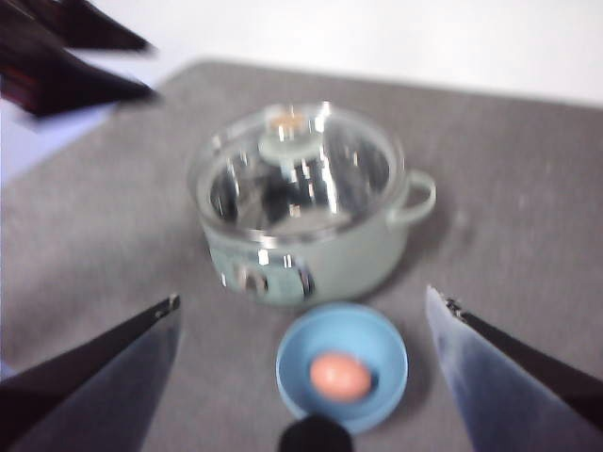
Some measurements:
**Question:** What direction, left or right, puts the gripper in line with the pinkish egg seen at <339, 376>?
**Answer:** Right for the pinkish egg seen at <339, 376>.

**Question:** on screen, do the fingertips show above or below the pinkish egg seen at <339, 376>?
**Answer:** The fingertips appear above the pinkish egg seen at <339, 376> in the image.

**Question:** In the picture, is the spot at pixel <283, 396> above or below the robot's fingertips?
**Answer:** The spot at pixel <283, 396> appears below the robot's fingertips in the picture.

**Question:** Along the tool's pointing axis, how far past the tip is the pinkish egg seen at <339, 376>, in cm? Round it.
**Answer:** 20 centimeters from the fingertips.

